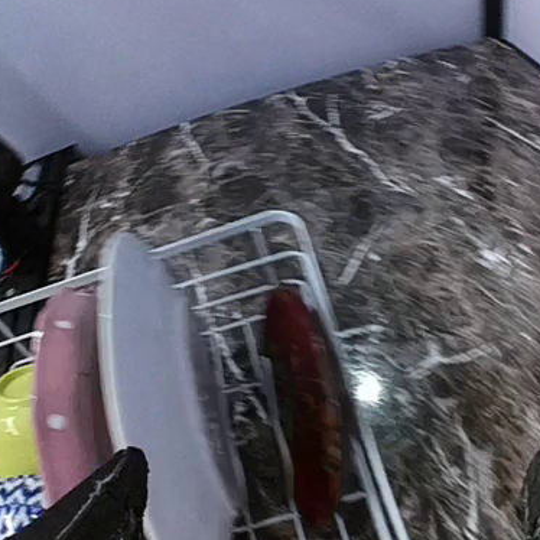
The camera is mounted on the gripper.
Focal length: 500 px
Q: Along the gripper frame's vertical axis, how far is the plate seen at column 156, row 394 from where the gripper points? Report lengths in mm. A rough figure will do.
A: Down by 69 millimeters
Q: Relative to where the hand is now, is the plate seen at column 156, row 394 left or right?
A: Left
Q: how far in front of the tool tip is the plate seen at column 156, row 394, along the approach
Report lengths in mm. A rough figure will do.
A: ~93 millimeters
